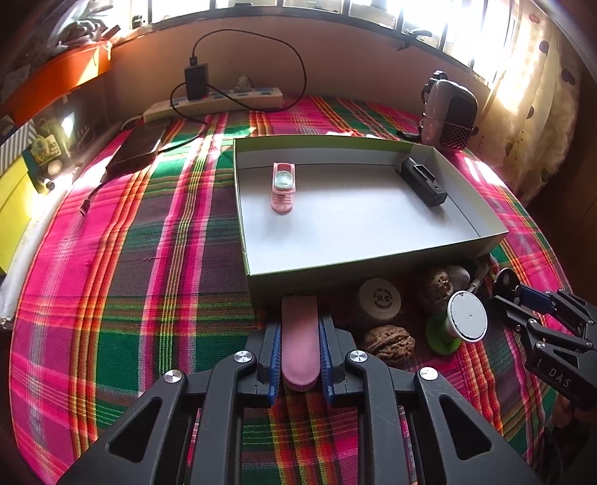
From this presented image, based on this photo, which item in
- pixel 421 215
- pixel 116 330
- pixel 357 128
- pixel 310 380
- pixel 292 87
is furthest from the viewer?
pixel 292 87

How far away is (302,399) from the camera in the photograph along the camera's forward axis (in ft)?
0.333

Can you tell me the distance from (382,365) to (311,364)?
0.103ft

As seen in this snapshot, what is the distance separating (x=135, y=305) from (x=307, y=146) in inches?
7.82

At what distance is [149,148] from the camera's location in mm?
213

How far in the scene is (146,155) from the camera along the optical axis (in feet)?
0.673

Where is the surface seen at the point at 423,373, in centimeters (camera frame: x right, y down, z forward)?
(4.3, 4.1, 6.3)

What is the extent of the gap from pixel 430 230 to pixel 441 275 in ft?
0.257

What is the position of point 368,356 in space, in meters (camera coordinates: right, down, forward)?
(0.026, 0.038, 0.076)

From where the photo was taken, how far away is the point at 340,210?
0.607ft

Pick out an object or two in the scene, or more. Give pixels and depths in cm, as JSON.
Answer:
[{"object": "plaid tablecloth", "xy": [130, 260], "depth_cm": 13.9}, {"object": "open cardboard box", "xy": [373, 267], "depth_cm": 12.1}, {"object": "round lens", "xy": [283, 183], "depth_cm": 16.4}]

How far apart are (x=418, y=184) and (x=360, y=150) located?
7.1 cm

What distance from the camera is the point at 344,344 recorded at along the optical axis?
8.5 centimetres

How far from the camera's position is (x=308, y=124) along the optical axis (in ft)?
1.000

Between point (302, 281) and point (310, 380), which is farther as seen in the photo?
point (302, 281)

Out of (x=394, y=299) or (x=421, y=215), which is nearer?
(x=394, y=299)

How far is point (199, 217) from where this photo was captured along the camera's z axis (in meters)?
0.170

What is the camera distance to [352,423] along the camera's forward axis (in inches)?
3.70
